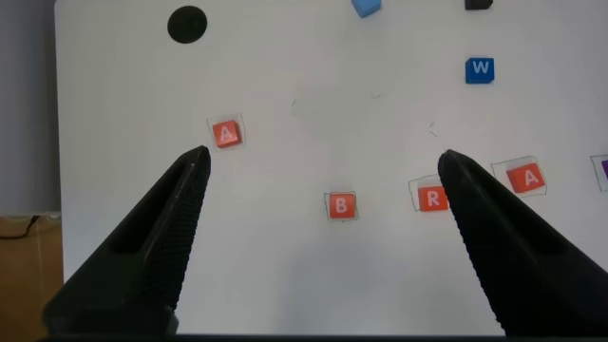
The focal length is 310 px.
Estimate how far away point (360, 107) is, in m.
0.409
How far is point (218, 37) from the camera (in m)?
0.434
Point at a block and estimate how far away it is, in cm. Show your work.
Pixel: (526, 180)
Endpoints: (511, 183), (540, 173)
Span in pixels = √((540 - 511)² + (183 - 173)²) = 31 px
Physical span ≈ 3.6 cm
Depth = focal length · physical span / span in pixels = 310 · 3.6 / 31 = 36.0 cm
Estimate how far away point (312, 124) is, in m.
0.410
